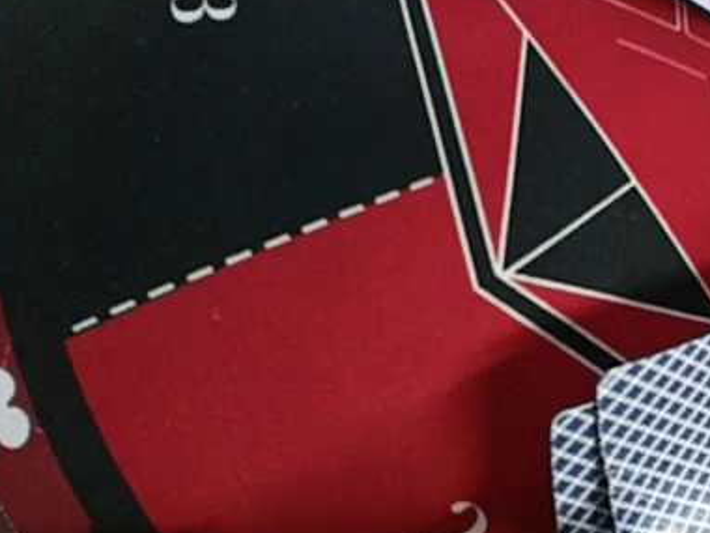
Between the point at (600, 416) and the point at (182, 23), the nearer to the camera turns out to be the point at (600, 416).
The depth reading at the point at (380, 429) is 11 cm.
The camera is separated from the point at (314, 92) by 12 cm.
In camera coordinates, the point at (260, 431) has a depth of 11 cm.
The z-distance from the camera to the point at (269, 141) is 12 cm.
